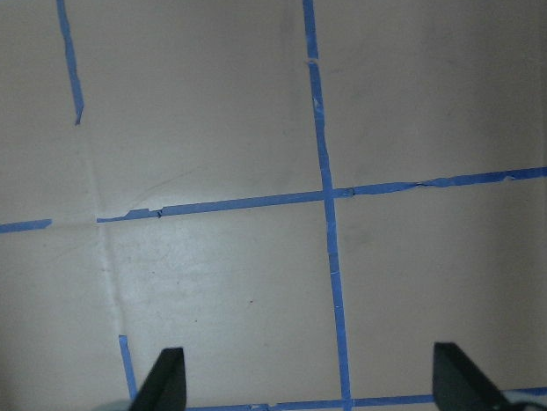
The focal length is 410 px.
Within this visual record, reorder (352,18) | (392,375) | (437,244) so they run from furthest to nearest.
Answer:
(392,375) → (437,244) → (352,18)

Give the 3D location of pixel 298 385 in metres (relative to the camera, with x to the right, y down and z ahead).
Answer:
(0.028, 0.203, 0.461)

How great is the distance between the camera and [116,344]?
1.539 ft

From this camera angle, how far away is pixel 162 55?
0.41 m

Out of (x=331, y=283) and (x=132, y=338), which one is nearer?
(x=331, y=283)

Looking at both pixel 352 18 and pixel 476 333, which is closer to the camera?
pixel 352 18

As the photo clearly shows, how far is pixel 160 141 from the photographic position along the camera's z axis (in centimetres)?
42.4

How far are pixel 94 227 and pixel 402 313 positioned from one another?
34.5 centimetres

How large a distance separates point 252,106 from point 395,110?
0.462ft

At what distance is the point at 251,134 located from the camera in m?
0.42

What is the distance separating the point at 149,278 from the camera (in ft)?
1.48

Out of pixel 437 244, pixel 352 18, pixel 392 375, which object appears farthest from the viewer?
pixel 392 375

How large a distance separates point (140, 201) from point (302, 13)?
0.826ft

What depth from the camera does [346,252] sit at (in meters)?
0.43

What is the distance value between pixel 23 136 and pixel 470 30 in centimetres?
46.3

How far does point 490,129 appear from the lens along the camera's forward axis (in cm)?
39.8

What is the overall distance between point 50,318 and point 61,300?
0.03 metres

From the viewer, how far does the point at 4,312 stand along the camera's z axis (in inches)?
18.61

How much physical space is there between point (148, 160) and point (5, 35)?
0.19 metres

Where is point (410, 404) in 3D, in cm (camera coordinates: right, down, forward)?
(15.3, 22.3, 45.5)

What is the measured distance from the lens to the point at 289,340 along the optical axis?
452 mm

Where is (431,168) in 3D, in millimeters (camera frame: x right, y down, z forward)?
(158, -37, 409)

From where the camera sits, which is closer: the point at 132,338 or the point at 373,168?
the point at 373,168
